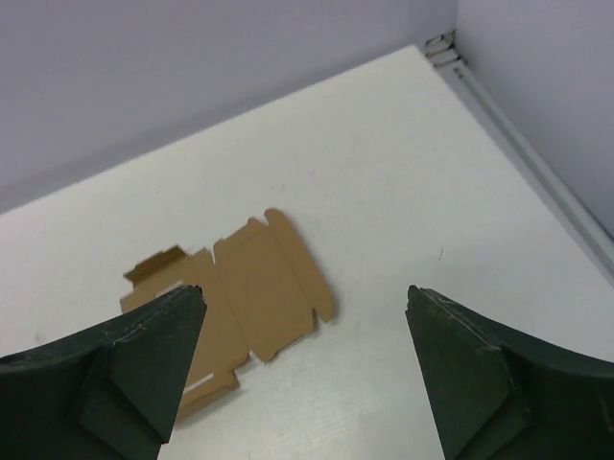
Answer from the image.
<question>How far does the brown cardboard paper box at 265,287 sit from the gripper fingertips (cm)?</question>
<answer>About 28.0 centimeters.</answer>
